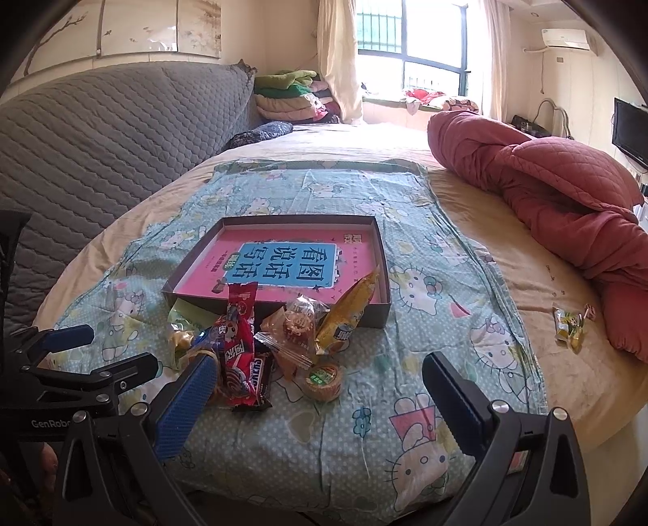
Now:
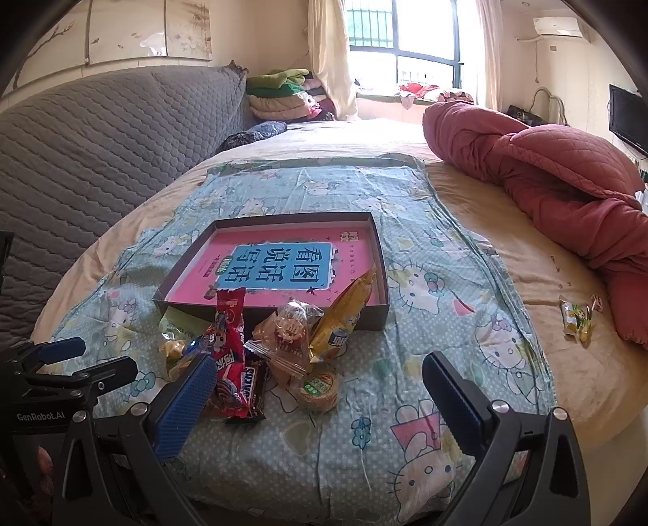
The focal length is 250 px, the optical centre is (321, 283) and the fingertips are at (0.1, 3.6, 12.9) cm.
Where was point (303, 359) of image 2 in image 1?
[309, 351]
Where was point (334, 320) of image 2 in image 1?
[339, 316]
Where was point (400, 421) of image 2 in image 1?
[398, 412]
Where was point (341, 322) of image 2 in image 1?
[345, 318]
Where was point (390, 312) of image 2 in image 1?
[391, 312]
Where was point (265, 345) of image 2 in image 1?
[274, 337]
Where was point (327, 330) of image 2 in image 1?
[332, 325]
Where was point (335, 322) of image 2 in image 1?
[340, 318]
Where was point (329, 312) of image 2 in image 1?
[335, 309]
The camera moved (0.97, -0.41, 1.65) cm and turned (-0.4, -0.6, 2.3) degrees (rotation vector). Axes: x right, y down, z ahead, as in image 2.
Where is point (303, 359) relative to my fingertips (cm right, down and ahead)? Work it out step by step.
In image 1: (309, 351)
Lens distortion: too large to triangulate
Depth by eye ~ 21.2 cm
Right of the camera ~ -1.6 cm
Down from the camera ~ 6.7 cm
Offset = (right, down, depth) - fingertips = (-1.6, 6.7, 21.2) - (0.1, 3.6, 12.9) = (-1.7, 3.1, 8.3) cm
Would the fingertips close on that exact spot? no
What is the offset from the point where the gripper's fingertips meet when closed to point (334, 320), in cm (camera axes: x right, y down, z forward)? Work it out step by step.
In image 1: (339, 316)
Lens distortion: small
With the camera's turn undone = (339, 316) rotated by (0.4, 0.6, -2.3) degrees = (343, 313)
Disparity in x = 343 - 334 = 9 px, too small to triangulate
Depth by eye ~ 22.7 cm
Right of the camera = (x - centre x) * depth / focal length = (334 - 321) * 22.7 / 250 = 1.2 cm
Down from the camera = (y - centre y) * depth / focal length = (320 - 283) * 22.7 / 250 = 3.4 cm
Offset = (right, down, depth) - fingertips = (1.2, 3.4, 22.7) - (0.1, 3.6, 12.9) = (1.1, -0.2, 9.8) cm
Would the fingertips close on that exact spot? no
